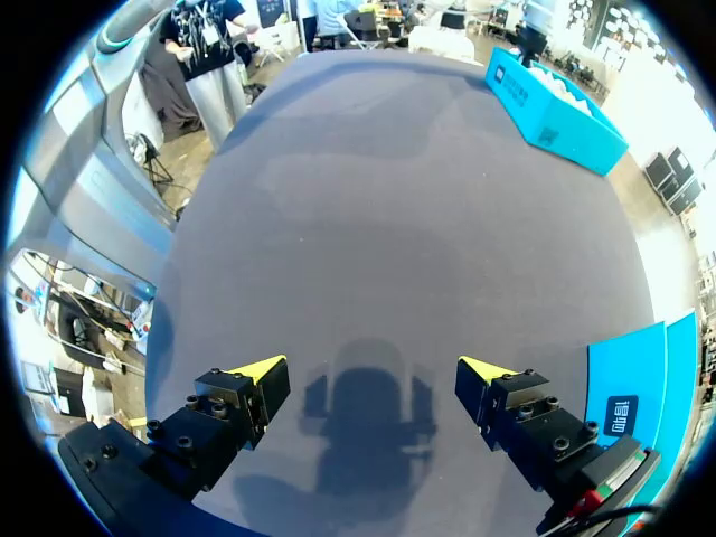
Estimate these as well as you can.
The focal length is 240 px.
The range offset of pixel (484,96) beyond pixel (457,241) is 163 mm.
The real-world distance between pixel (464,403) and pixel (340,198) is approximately 273 mm.
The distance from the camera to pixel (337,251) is 268 mm.
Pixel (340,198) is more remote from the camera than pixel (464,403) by 205 mm.
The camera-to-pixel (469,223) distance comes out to 284 mm.
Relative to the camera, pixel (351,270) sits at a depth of 260 mm.
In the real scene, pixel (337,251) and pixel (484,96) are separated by 583 mm, point to point.
